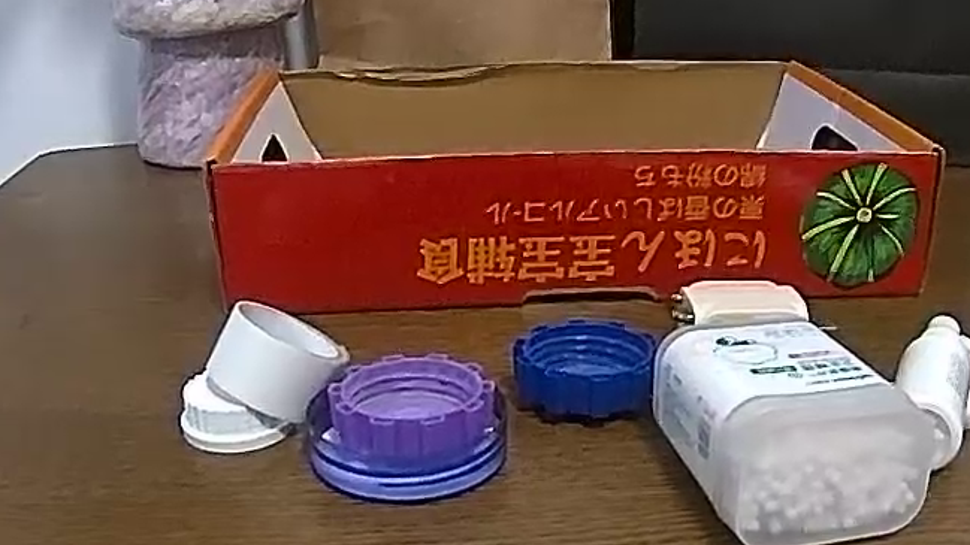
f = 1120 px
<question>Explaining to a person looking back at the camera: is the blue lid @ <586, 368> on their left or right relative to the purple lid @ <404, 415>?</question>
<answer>left</answer>
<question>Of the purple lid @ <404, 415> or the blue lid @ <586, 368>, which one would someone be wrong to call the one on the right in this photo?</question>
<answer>the purple lid</answer>
